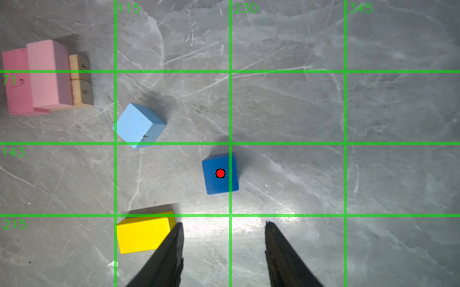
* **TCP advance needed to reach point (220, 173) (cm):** 5.4
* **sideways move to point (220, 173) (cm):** 0.2 to the left
